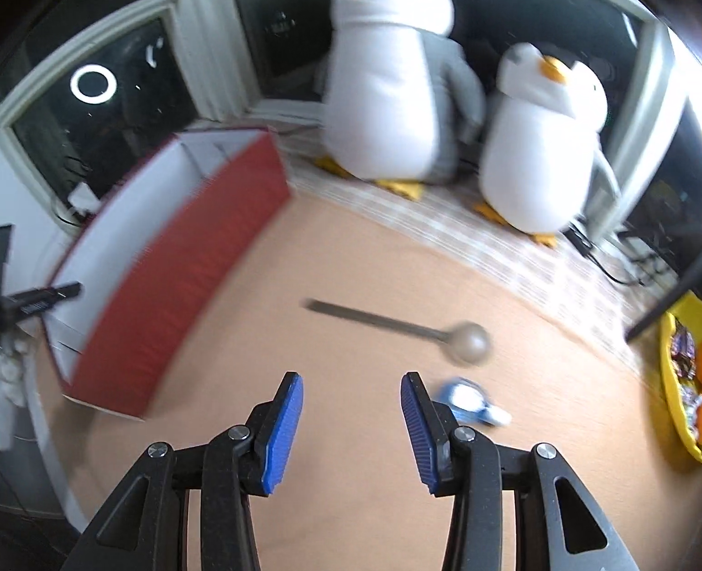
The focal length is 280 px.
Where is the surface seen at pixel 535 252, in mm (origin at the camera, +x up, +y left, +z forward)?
(40, -202, 261)

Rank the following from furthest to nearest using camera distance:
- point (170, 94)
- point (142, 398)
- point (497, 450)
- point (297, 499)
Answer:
point (170, 94), point (142, 398), point (297, 499), point (497, 450)

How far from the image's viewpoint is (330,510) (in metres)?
0.158

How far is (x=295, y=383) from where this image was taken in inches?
4.12

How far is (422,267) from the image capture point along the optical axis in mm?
261

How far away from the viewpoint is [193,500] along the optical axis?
161mm

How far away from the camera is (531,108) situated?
17.4 centimetres

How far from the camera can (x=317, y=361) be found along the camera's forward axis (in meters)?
0.223

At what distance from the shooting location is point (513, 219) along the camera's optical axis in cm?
26.1

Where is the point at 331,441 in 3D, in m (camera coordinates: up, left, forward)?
(-0.115, 0.015, 0.188)

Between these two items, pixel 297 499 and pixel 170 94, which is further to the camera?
pixel 170 94

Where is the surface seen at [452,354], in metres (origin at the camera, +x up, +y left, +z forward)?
(-0.055, -0.082, 0.214)

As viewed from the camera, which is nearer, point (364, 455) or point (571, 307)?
point (364, 455)

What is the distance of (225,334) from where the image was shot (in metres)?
0.244

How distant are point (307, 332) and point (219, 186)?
0.152 m

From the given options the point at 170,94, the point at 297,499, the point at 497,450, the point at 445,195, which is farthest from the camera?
the point at 170,94

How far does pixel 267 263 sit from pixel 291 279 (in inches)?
1.42

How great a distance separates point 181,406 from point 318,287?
0.173 metres

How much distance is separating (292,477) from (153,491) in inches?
6.31

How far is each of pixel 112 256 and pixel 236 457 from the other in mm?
377

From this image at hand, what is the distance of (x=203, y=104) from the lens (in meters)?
0.475

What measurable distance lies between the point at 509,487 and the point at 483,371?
158 millimetres

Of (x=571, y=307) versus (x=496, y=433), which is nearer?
(x=496, y=433)
